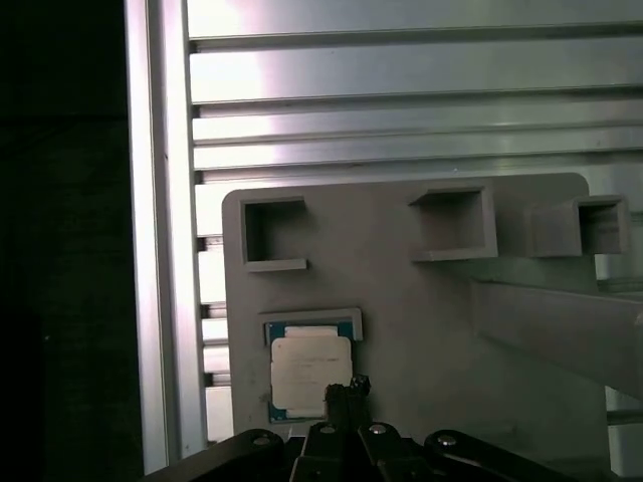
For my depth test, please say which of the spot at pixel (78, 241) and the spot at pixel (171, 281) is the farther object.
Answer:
The spot at pixel (78, 241)
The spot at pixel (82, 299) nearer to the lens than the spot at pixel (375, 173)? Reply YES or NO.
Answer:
NO
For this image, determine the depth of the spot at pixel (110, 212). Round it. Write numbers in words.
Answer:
One hundred six centimetres
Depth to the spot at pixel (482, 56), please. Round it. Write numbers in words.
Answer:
Twenty-four centimetres
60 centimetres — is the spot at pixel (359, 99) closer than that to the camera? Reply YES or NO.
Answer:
YES
